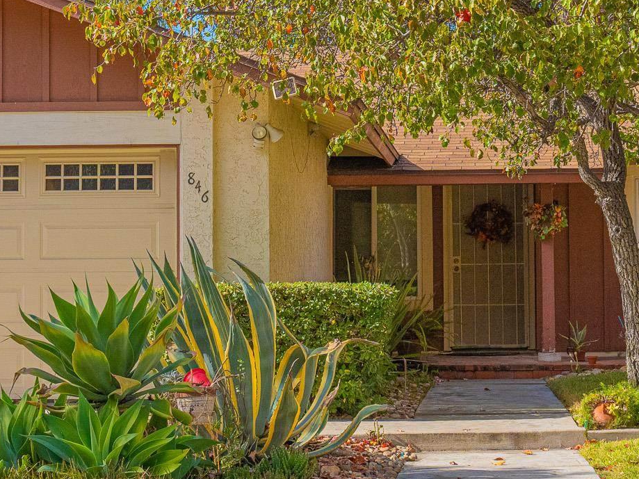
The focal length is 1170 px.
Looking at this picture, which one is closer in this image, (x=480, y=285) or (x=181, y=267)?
(x=181, y=267)

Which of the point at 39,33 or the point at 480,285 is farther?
the point at 480,285

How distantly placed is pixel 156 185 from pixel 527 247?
599cm

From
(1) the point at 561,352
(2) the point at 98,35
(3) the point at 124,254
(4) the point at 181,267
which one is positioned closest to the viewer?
(4) the point at 181,267

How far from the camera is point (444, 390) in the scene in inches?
465

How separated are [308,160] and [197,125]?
246cm

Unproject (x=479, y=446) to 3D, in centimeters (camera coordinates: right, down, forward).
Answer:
(121, 157, 891)

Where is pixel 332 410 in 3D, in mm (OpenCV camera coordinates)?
(105, 1424, 9796)

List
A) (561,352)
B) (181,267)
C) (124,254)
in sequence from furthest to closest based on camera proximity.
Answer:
(561,352)
(124,254)
(181,267)

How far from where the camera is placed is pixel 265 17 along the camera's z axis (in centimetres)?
987

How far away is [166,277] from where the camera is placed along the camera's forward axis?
695cm

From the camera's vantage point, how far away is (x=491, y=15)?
7.65 m

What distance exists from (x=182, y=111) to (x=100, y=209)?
130cm

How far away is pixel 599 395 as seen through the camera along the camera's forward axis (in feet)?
30.9

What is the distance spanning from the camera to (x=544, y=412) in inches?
394

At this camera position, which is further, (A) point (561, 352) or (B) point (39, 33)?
(A) point (561, 352)

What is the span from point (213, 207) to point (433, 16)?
3555 mm

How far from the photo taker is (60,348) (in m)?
6.25

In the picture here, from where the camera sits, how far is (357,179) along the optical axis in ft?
46.1

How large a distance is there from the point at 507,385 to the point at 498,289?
3.50 m

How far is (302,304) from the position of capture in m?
9.85

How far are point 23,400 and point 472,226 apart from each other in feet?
32.5

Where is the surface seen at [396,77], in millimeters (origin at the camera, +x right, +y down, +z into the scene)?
(569, -1194, 8537)
